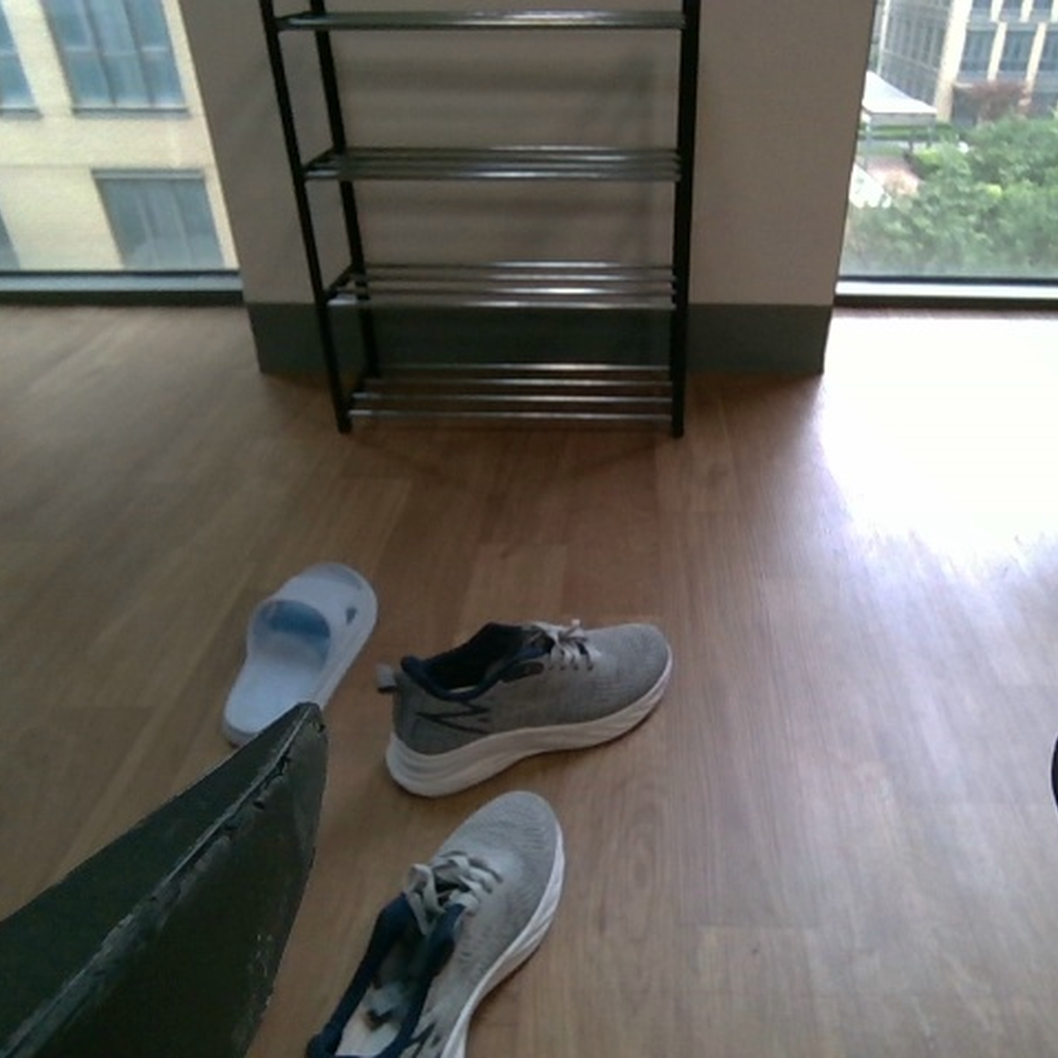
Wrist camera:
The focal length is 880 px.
Prompt: How much is the width of the crosswise shoe at (519, 693)?
Response: 0.106 m

Prompt: Calculate the distance from the crosswise shoe at (519, 693) to the slipper at (314, 627).
Response: 0.231 m

Prompt: depth of the crosswise shoe at (519, 693)
Response: 0.689 m

Prompt: Guess the length of the crosswise shoe at (519, 693).
Response: 0.243 m

